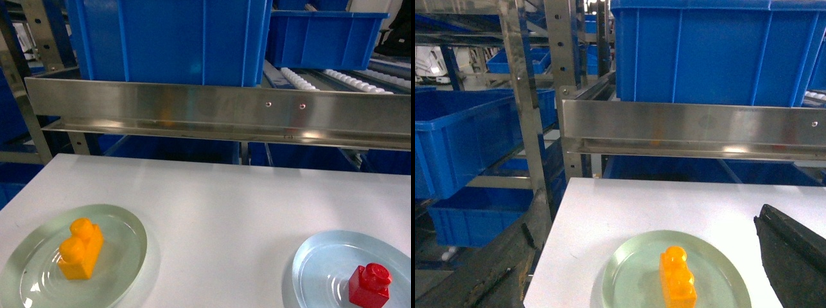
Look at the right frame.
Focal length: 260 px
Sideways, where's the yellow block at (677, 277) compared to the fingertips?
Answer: 5.2 centimeters right.
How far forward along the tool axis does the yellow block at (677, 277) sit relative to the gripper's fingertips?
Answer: 11.2 centimeters from the fingertips.
